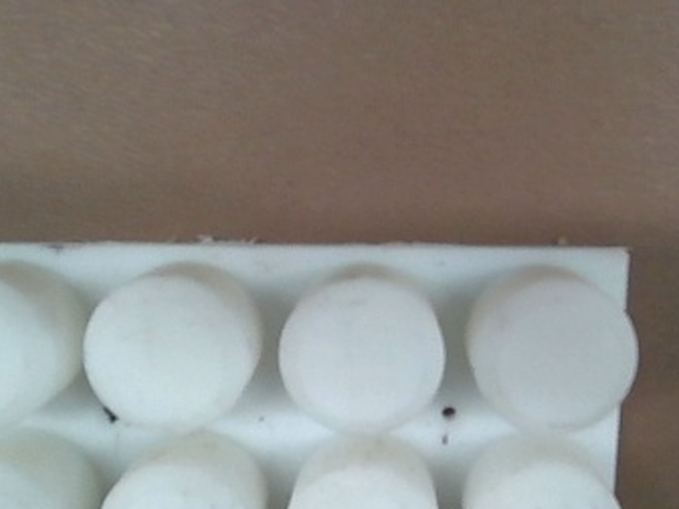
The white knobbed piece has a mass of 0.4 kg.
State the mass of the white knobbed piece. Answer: The white knobbed piece has a mass of 0.4 kg.
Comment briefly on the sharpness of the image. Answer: Slightly soft and grainy.
Camera-to-plate located at (362, 263) range? Answer: 0.135 m
please estimate depth for the spot at pixel (546, 63) Answer: 0.139 m
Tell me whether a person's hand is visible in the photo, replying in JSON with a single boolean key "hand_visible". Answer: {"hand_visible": false}
Could you estimate how far the spot at pixel (267, 291) is from the camera? Answer: 0.138 m
Give me the direct distance from the spot at pixel (631, 255) to the plate located at (362, 263). Answer: 0.051 m
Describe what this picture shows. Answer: A white panel with rows of rounded white knobs rests on a plain brown surface.
